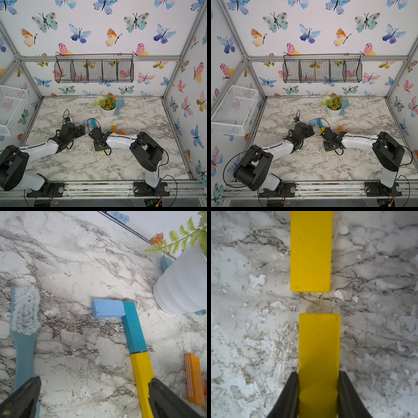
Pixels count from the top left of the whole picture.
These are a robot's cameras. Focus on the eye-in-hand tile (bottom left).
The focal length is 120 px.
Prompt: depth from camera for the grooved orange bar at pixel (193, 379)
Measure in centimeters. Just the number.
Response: 22.9

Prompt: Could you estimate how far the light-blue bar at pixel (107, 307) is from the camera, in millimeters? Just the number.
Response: 204

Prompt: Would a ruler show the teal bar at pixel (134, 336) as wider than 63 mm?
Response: No.

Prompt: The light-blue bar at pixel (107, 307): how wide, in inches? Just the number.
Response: 1.2

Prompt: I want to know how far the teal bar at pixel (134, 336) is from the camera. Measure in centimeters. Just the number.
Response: 20.6

